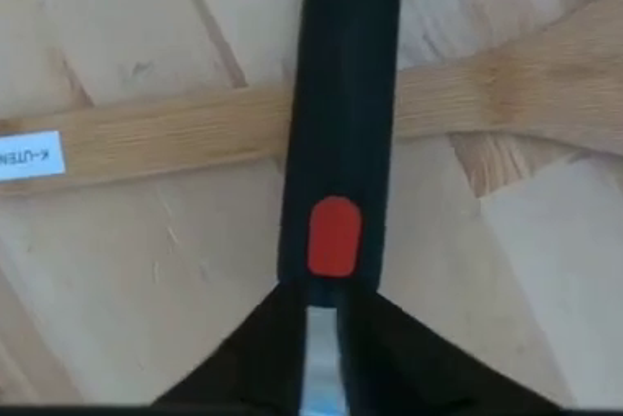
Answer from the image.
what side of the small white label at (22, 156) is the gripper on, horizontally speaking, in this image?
Right

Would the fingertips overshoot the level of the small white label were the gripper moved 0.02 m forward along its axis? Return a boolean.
False

